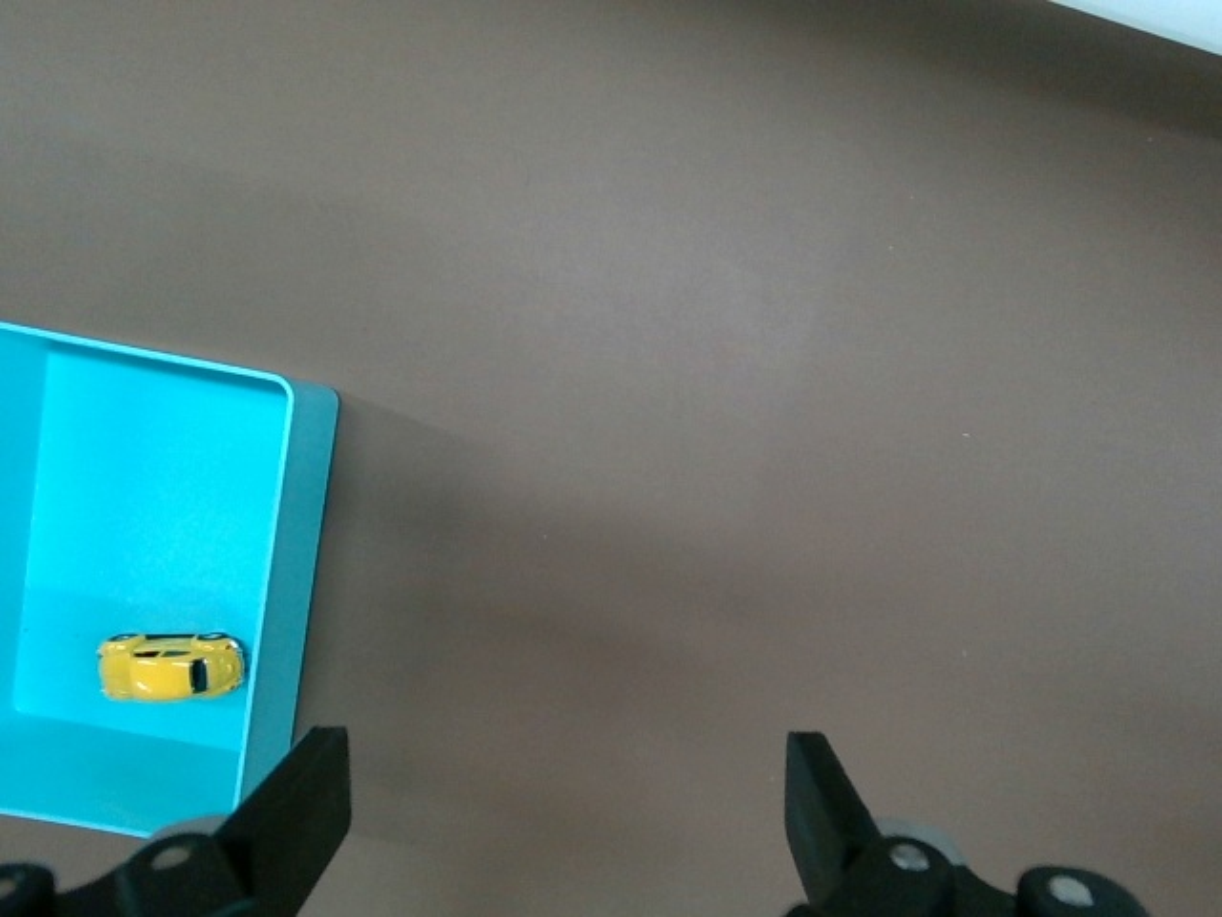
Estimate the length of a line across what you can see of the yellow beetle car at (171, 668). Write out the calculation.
Physical size ≈ 4.7 cm
Edges: (171, 637), (171, 700)
Size in pixels = 700 - 637 = 63 px
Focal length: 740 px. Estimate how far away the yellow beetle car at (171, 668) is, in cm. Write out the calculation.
Distance = focal length × physical size / size in pixels = 740 × 4.7 / 63 = 55.2 cm
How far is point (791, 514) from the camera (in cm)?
56.6
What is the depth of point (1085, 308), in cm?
54.7
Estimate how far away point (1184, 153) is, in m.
0.534
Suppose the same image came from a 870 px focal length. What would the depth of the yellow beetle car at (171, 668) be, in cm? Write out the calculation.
Distance = focal length × physical size / size in pixels = 870 × 4.7 / 63 = 64.9 cm
